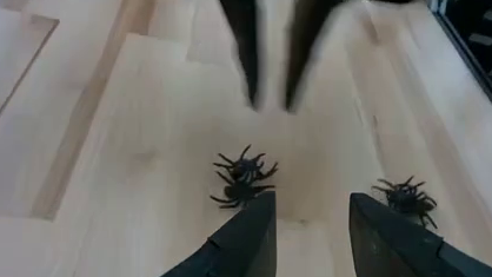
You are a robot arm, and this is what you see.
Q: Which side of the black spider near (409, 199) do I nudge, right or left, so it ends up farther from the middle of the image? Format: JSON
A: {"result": "left"}
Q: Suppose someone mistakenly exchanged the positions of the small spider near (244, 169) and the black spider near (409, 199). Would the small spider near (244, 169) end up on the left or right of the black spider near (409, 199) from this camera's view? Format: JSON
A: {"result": "right"}
